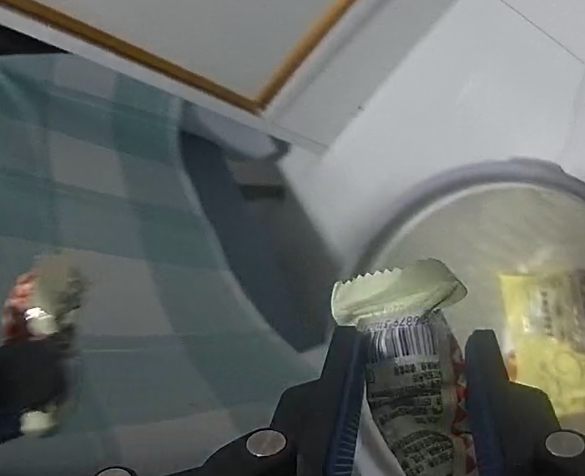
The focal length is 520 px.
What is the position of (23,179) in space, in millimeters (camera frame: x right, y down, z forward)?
(-214, -41, 363)

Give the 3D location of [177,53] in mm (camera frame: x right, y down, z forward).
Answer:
(-121, -177, 481)

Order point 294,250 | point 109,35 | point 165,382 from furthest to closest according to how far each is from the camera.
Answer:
point 294,250 > point 109,35 > point 165,382

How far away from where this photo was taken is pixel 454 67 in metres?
0.542

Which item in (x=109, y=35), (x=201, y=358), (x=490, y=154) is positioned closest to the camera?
(x=201, y=358)

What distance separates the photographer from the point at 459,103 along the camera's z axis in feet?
1.742

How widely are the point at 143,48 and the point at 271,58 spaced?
0.143 meters

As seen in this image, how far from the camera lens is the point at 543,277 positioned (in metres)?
0.389

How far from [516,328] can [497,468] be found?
1.211 feet

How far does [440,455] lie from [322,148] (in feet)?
1.887

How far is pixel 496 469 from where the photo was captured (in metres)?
0.071

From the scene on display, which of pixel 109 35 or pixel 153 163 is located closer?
pixel 109 35

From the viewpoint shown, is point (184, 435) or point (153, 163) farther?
point (153, 163)

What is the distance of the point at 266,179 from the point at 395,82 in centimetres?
21.1

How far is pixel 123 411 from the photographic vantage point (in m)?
0.274

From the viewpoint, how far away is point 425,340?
0.360 feet

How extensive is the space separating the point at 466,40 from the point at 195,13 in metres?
0.304

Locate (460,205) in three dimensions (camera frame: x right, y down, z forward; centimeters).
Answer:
(9.4, -1.8, 27.8)

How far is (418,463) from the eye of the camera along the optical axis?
0.107 meters

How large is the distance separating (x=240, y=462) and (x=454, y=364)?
56 millimetres

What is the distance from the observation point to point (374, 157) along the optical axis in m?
0.607

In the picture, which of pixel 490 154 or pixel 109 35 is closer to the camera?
pixel 109 35

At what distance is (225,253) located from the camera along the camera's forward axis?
1.530 feet
